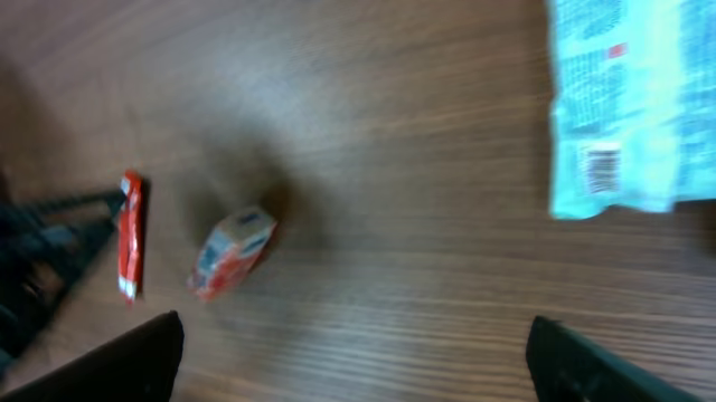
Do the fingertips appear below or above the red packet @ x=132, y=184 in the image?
below
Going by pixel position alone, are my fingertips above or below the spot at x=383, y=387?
above
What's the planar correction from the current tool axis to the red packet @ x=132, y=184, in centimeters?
22.6 to the left, 6.6 down
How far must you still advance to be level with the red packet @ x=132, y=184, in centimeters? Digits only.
26.4
